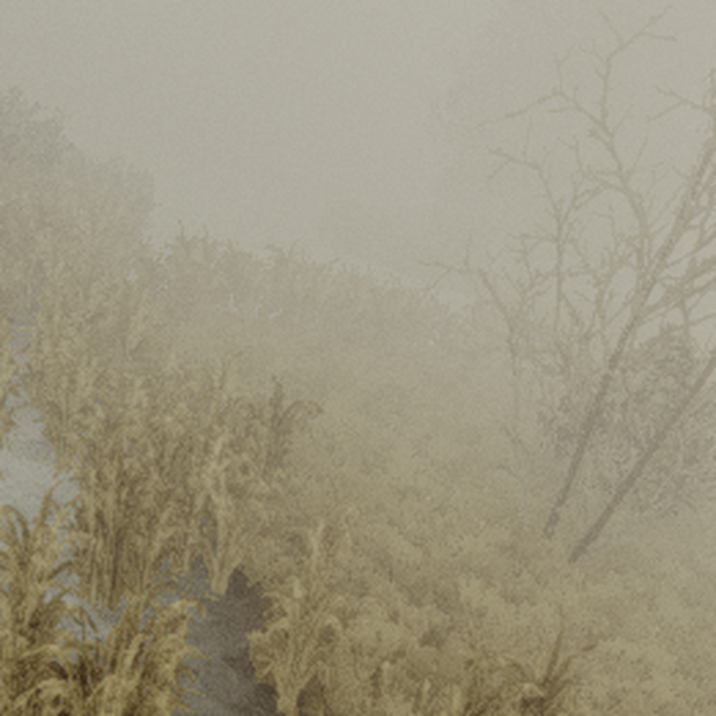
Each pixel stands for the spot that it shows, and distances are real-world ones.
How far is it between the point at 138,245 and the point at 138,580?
1690 centimetres

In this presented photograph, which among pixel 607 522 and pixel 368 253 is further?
pixel 368 253

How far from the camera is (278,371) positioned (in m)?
18.1

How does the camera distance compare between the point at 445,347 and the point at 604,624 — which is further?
the point at 445,347

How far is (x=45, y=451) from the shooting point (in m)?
12.2

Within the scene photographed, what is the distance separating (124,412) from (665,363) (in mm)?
9585

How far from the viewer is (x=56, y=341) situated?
12.6 metres

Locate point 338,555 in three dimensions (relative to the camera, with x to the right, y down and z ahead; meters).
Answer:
(-0.20, 2.02, 8.70)

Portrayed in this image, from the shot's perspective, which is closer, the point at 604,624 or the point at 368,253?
the point at 604,624

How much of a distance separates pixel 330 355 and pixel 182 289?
156 inches

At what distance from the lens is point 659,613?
11436 mm

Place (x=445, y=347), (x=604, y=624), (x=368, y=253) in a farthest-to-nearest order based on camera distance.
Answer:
(x=368, y=253)
(x=445, y=347)
(x=604, y=624)

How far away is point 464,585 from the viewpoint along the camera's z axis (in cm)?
993

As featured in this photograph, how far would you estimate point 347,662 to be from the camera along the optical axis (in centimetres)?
800

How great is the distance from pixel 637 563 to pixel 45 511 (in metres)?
9.03

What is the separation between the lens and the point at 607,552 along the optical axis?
12.9 m

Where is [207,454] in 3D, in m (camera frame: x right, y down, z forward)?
(-1.61, 1.06, 9.33)

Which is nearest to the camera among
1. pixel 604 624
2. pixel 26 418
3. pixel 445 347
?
pixel 604 624

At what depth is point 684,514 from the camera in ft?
52.1
